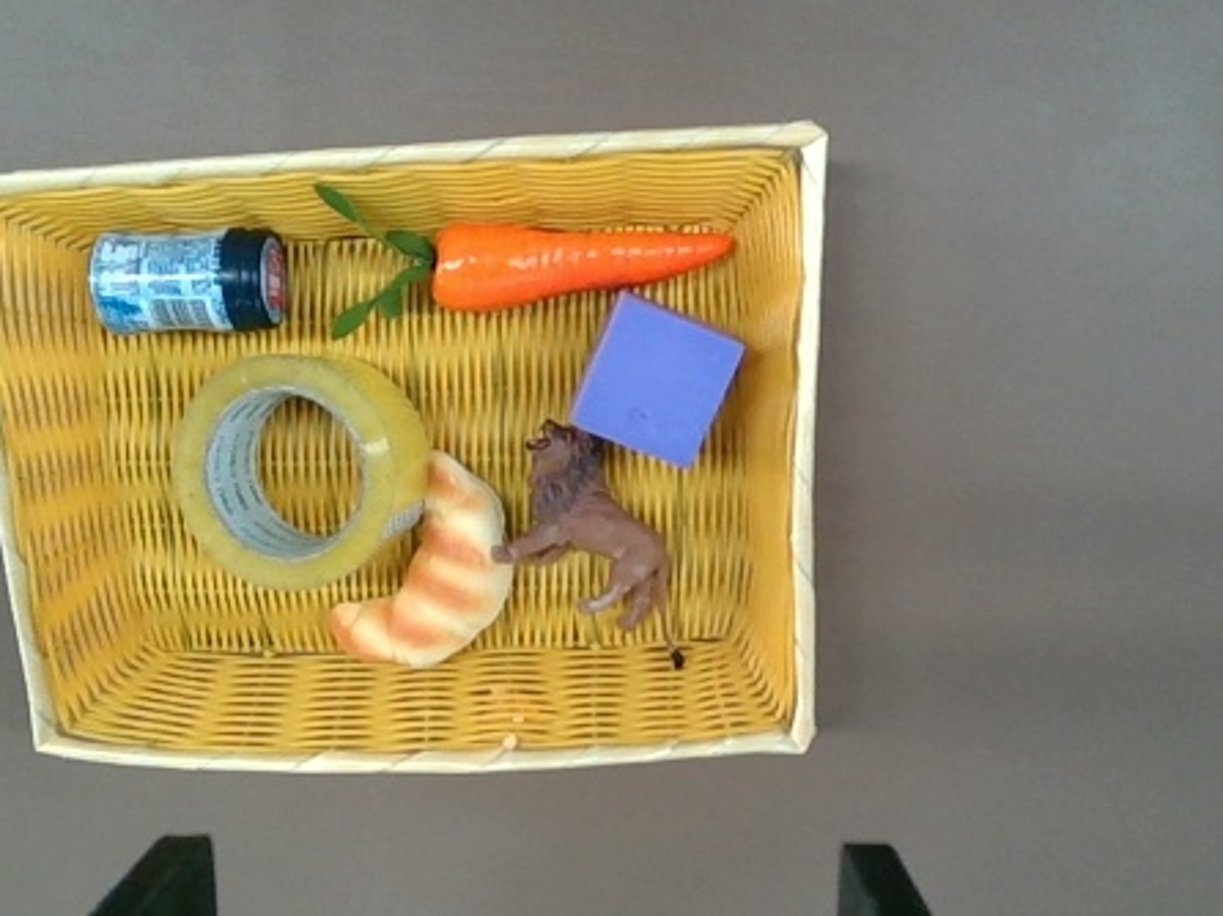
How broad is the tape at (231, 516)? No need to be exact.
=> 0.12 m
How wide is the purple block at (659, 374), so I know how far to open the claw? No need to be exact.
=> 0.06 m
